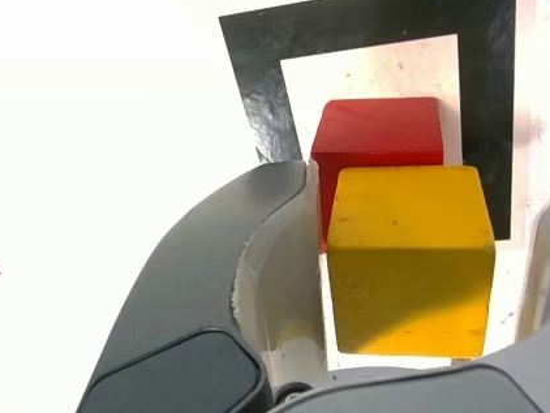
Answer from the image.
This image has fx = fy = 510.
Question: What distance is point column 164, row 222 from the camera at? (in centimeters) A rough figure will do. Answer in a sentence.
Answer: It's about 24 centimetres away.

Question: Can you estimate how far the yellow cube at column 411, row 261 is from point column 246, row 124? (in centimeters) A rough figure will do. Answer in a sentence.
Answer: I'd say 10 centimetres.

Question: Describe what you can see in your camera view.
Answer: A yellow cube sits near my gripper, with a red block just behind it. Behind them is a thick black border on a bright white surface. Parts of my grey gripper are visible along the left and bottom of the view.

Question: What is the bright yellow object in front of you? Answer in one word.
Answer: Cube

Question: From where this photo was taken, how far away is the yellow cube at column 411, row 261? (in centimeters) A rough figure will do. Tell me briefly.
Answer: About 11 centimetres from the camera.

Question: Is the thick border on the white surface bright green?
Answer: No, it's black.

